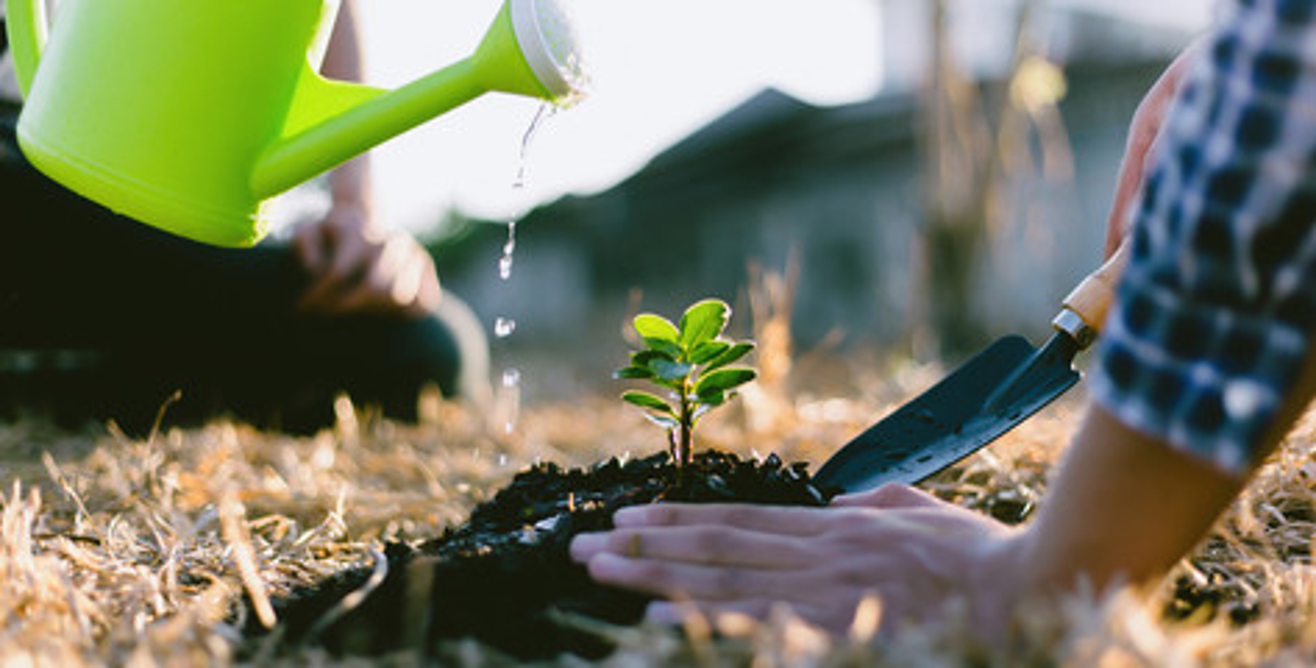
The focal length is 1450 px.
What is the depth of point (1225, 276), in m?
0.422
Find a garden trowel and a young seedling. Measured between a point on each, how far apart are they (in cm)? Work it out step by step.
Garden trowel: pixel (977, 399), depth ≈ 69.0 cm
Young seedling: pixel (685, 371), depth ≈ 56.5 cm
Offset in the image plane ≈ 14.3 cm
Depth offset = 69.0 - 56.5 = 12.5 cm
Total distance = √(offset in the image plane² + depth offset²) = √(14.3² + 12.5²) = 19.0 cm
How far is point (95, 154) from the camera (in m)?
0.608
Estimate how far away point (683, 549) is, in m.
0.519
